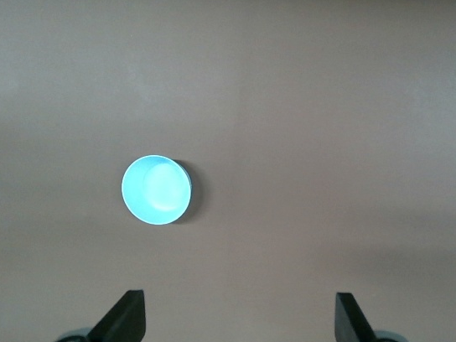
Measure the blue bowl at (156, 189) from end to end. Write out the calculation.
Physical size: about 12.0 cm
Endpoints: (131, 164), (181, 214)
Size in the image = sqrt((181 - 131)^2 + (214 - 164)^2) = 71 px
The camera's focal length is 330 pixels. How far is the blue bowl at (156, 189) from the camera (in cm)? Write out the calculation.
Depth = focal length * physical size / size in the image = 330 * 12.0 / 71 = 55.8 cm
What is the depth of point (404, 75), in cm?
52.9
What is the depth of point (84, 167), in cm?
59.3
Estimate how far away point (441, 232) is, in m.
0.56
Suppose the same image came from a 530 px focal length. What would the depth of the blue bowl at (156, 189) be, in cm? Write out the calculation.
Depth = focal length * physical size / size in the image = 530 * 12.0 / 71 = 89.6 cm
